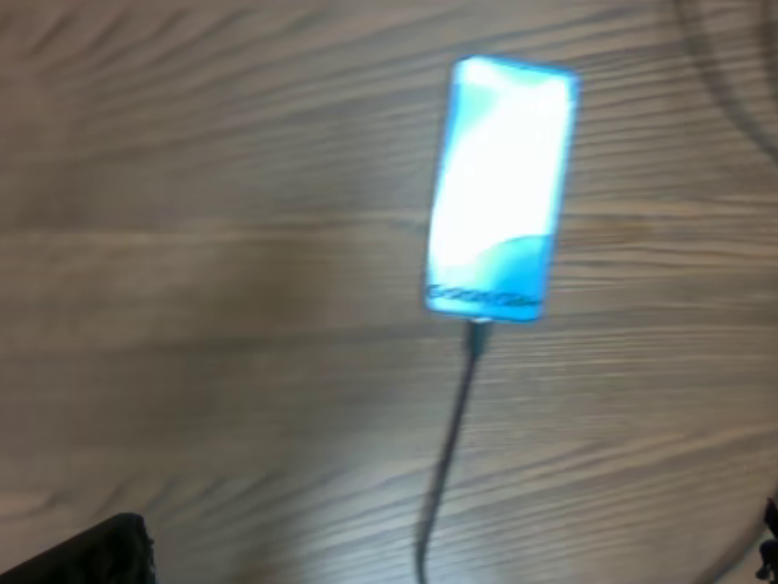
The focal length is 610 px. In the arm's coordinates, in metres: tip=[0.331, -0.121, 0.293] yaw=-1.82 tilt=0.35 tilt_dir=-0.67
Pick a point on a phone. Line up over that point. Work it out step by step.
Phone: pixel (513, 98)
Where the gripper would land: (374, 319)
Error right in the picture ≈ 0.084 m
Error up in the picture ≈ 0.138 m
Picture right, in the arm's axes = (cos(yaw), sin(yaw)) = (cos(-1.82), sin(-1.82)) = (-0.247, -0.969)
Picture up, in the arm's axes = (-sin(yaw), cos(yaw)) = (0.969, -0.247)
Move = error right × picture right + error up × picture up = 0.084 × (-0.247, -0.969) + 0.138 × (0.969, -0.247) = (0.113, -0.115) m
Target = tip + move = (0.331, -0.121) + (0.113, -0.115) = (0.444, -0.236) m
Distance to move = √(0.113² + (-0.115)²) = 0.161 m
Lined up before the move (within 0.02 m)? 0.161 ≥ 0.02, so no
